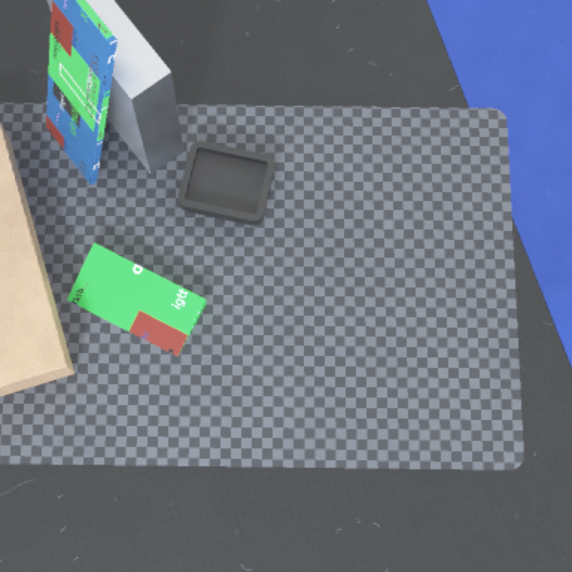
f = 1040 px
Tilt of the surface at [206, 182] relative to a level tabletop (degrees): 0
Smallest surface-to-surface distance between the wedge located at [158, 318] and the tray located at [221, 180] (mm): 72
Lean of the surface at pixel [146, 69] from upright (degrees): 90
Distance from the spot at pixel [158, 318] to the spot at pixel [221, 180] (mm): 148
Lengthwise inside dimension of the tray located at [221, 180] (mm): 70
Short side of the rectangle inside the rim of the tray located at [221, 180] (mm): 55
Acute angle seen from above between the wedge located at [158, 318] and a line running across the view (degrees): 27
